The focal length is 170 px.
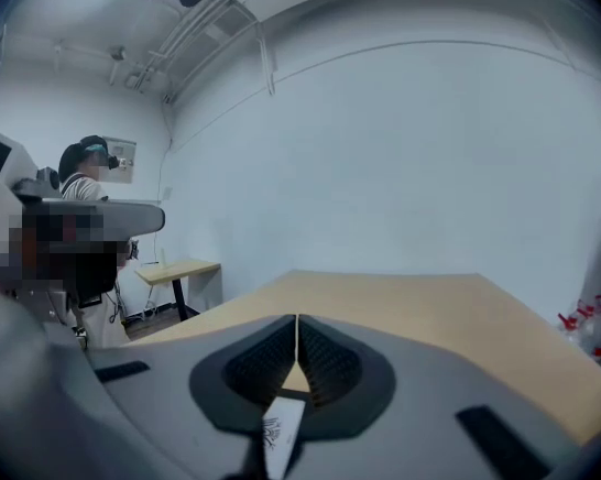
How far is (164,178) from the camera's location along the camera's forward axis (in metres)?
1.448

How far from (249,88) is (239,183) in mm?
723

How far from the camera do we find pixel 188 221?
129.4 cm

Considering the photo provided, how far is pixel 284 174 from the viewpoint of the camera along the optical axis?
2.728ft

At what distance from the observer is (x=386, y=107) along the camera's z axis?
1.870 ft

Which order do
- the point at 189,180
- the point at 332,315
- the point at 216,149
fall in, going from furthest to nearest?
1. the point at 189,180
2. the point at 216,149
3. the point at 332,315

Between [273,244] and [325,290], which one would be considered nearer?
[325,290]

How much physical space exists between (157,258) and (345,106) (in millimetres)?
2204

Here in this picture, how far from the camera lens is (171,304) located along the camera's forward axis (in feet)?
5.450

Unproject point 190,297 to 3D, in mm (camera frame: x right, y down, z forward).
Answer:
(-1068, 574, 1409)

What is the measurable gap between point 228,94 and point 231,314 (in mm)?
1522

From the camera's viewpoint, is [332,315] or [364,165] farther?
[364,165]

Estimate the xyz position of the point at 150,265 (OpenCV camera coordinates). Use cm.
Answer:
(-166.8, 30.2, 146.1)

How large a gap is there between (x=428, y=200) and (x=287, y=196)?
2.095 feet

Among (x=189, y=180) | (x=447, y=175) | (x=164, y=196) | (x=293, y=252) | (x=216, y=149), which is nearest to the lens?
(x=447, y=175)

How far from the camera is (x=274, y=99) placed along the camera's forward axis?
0.821 m

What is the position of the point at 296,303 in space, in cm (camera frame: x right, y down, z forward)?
(-1.1, 18.1, 45.8)

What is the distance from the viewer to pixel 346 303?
43.7 centimetres

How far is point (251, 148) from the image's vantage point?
36.15 inches

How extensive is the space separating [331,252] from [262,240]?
40.7 centimetres

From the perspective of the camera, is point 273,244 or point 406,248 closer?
point 406,248

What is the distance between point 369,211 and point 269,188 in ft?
1.764

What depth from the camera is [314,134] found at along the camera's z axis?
2.422 ft
